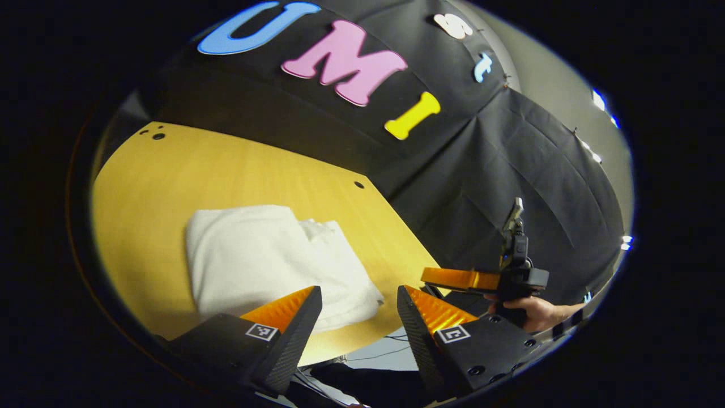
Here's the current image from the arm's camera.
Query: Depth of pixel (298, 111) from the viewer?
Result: 505 mm
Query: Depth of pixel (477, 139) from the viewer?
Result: 702 mm
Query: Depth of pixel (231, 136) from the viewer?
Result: 491 mm
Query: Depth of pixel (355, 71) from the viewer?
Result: 424 mm
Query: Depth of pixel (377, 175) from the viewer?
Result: 918 mm
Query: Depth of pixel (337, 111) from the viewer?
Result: 550 mm
